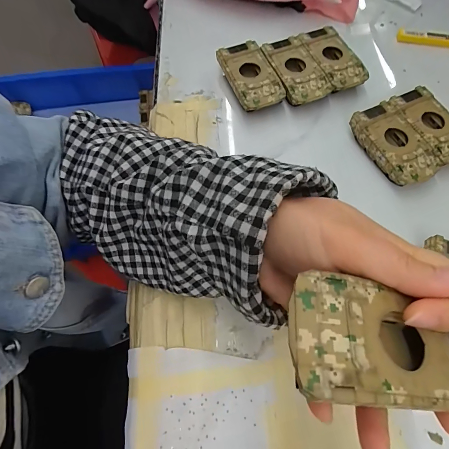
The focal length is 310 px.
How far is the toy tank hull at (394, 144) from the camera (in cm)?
32.1
